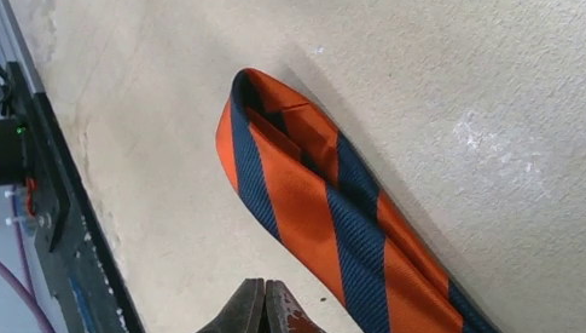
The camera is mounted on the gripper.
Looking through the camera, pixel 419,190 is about 16.7 centimeters away.
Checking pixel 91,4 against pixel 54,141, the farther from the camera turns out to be pixel 54,141.
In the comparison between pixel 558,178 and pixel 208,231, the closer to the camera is pixel 558,178.
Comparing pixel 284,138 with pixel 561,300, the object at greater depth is pixel 284,138.
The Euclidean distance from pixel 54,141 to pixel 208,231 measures 25.1 centimeters.
